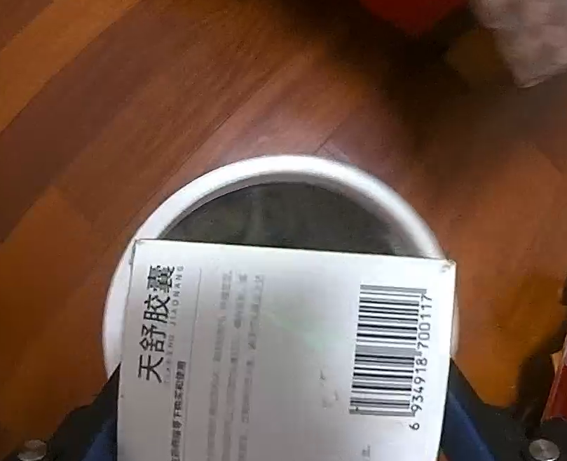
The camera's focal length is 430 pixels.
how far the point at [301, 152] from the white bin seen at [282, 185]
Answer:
The distance is about 11.8 inches.
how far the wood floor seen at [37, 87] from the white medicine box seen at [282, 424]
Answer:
The distance is about 25.3 inches.
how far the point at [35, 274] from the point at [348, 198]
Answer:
The distance is about 17.2 inches.
